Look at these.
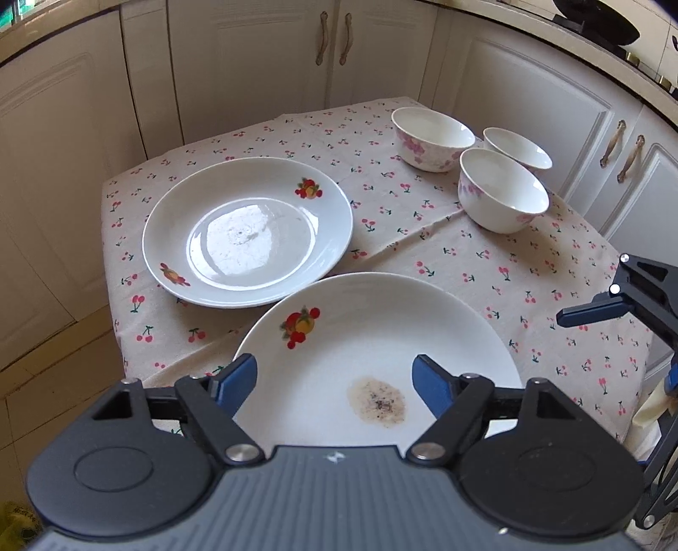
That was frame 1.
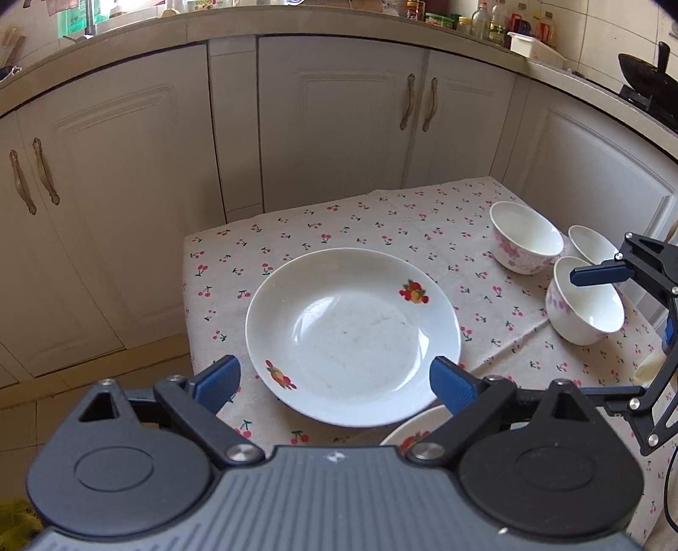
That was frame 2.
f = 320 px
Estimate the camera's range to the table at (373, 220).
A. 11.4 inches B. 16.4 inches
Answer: B
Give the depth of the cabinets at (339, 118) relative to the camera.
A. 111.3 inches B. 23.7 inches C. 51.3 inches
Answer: B
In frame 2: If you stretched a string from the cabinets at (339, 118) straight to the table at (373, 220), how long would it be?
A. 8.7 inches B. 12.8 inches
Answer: B
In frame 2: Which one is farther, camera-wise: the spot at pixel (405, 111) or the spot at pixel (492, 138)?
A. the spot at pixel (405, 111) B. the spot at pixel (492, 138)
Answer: B
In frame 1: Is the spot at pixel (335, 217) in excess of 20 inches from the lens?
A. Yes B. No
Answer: B
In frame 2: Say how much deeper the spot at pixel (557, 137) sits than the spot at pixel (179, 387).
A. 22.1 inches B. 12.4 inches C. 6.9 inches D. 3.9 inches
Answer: A
